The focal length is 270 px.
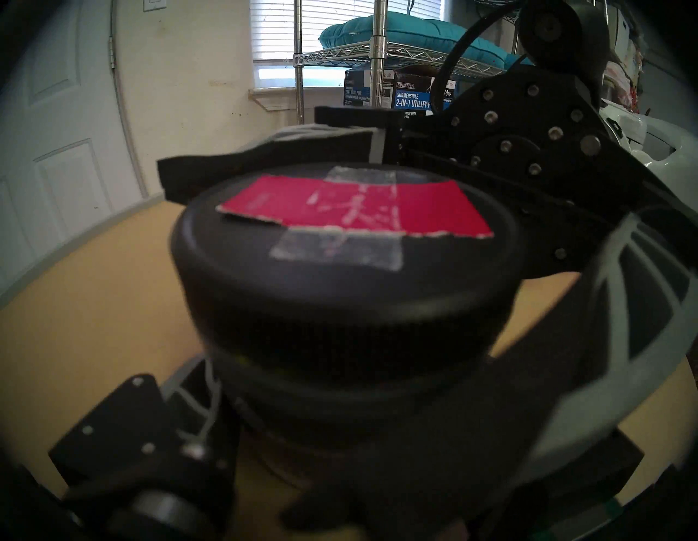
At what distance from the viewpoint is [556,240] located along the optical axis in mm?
89

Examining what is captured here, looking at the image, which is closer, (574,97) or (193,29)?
(574,97)

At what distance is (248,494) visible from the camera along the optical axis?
7.2cm

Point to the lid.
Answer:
(340, 243)

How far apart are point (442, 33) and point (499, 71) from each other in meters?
0.197

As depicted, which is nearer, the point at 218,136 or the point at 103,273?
the point at 103,273

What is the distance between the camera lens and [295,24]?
67.7 cm

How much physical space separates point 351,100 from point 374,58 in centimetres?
25.2

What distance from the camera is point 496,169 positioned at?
0.338 feet

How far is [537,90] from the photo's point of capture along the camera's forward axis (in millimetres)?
82

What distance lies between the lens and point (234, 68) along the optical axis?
72.9cm

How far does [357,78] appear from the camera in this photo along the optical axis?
25.57 inches

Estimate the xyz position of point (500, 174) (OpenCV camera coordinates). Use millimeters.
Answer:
(62, -39, 102)

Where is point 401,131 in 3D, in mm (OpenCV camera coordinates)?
(24, -60, 112)

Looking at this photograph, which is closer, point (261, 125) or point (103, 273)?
point (103, 273)

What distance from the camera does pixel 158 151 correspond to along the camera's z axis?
29.34 inches

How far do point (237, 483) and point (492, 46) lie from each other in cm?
101.6

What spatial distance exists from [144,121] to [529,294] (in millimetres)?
1007
